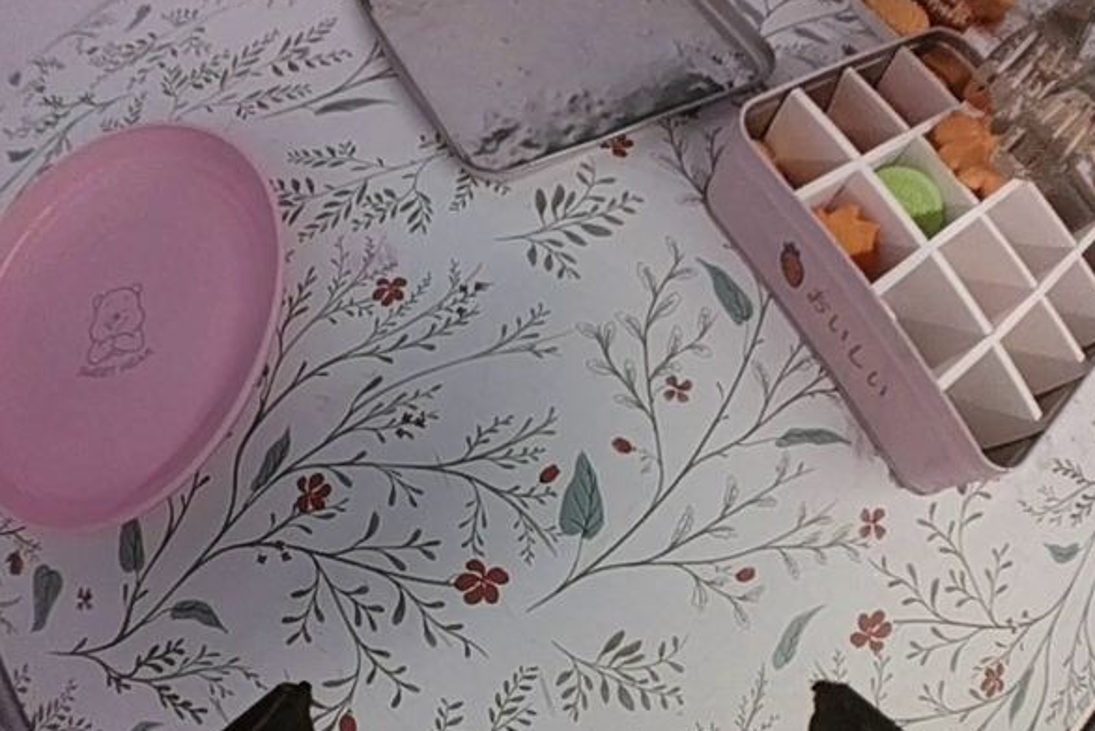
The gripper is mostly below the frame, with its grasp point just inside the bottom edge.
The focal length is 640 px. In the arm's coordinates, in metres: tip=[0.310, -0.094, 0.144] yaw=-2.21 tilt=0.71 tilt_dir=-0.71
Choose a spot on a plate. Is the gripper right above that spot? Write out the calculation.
Plate: pixel (127, 281)
Spot straight below the gripper: (542, 635)
Gap right in the picture ~ -0.199 m
Gap up in the picture ~ 0.146 m
Picture right, in the arm's axes = (cos(yaw), sin(yaw)) = (cos(-2.21), sin(-2.21)) = (-0.597, -0.803)
Picture up, in the arm's axes = (-sin(yaw), cos(yaw)) = (0.803, -0.597)
Move = gap right * picture right + gap up * picture up = -0.199 * (-0.597, -0.803) + 0.146 * (0.803, -0.597) = (0.236, 0.073) m
New position = tip + move = (0.310, -0.094) + (0.236, 0.073) = (0.546, -0.021) m
Length of the move = sqrt(0.236**2 + 0.073**2) = 0.247 m
Lined up (within 0.02 m)? 0.247 >= 0.02, so no
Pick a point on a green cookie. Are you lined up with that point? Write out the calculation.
Green cookie: pixel (912, 187)
Spot straight below the gripper: (542, 635)
Gap right in the picture ~ 0.163 m
Gap up in the picture ~ 0.180 m
Picture right, in the arm's axes = (cos(yaw), sin(yaw)) = (cos(-2.21), sin(-2.21)) = (-0.597, -0.803)
Picture up, in the arm's axes = (-sin(yaw), cos(yaw)) = (0.803, -0.597)
Move = gap right * picture right + gap up * picture up = 0.163 * (-0.597, -0.803) + 0.180 * (0.803, -0.597) = (0.047, -0.238) m
New position = tip + move = (0.310, -0.094) + (0.047, -0.238) = (0.357, -0.332) m
Length of the move = sqrt(0.047**2 + (-0.238)**2) = 0.243 m
Lined up (within 0.02 m)? 0.243 >= 0.02, so no
